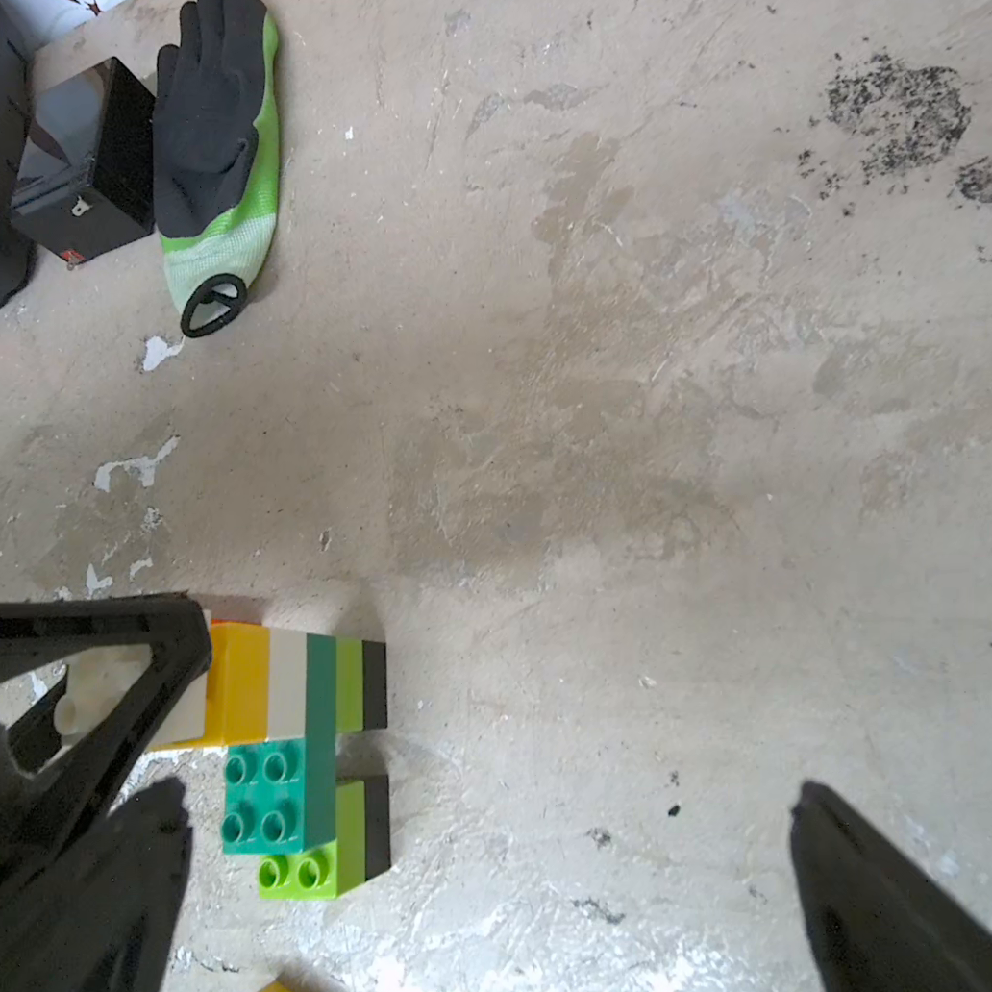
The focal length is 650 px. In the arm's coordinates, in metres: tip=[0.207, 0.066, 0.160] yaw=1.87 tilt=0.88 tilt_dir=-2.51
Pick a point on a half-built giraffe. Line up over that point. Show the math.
Half-built giraffe: pixel (323, 708)
Where the gripper would land: (636, 760)
Offset right in the picture ≈ -0.100 m
Offset up in the picture ≈ 0.014 m
Picture right, in the arm's axes = (cos(yaw), sin(yaw)) = (cos(1.87), sin(1.87)) = (-0.295, 0.956)
Picture up, in the arm's axes = (-sin(yaw), cos(yaw)) = (-0.956, -0.295)
Move = offset right × picture right + offset up × picture up = -0.100 × (-0.295, 0.956) + 0.014 × (-0.956, -0.295) = (0.016, -0.100) m
New position = tip + move = (0.207, 0.066) + (0.016, -0.100) = (0.223, -0.034) m
Distance to move = √(0.016² + (-0.100)²) = 0.101 m
Lined up already (within 0.02 m)? 0.101 ≥ 0.02, so no
